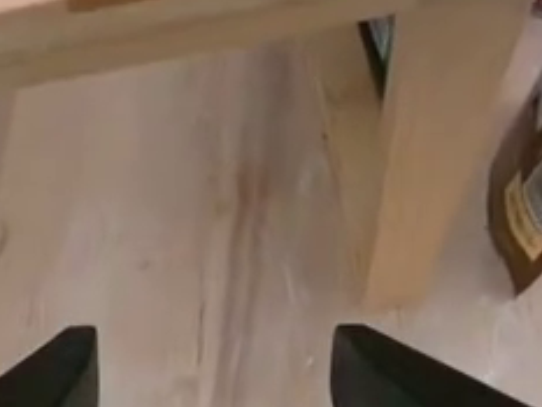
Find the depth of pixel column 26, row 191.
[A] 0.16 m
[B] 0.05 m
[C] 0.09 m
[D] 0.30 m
D

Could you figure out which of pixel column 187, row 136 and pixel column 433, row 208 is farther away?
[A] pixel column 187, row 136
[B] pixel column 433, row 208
A

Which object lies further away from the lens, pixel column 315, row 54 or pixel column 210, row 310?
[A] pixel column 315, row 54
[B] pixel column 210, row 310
A

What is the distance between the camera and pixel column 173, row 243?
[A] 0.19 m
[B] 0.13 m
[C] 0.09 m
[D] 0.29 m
D

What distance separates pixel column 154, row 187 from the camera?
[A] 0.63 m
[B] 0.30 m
B

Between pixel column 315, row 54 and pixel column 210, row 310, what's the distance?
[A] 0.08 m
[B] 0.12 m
B

